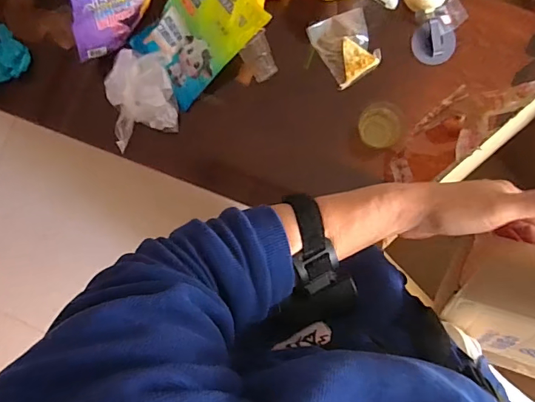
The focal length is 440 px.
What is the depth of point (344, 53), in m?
0.90
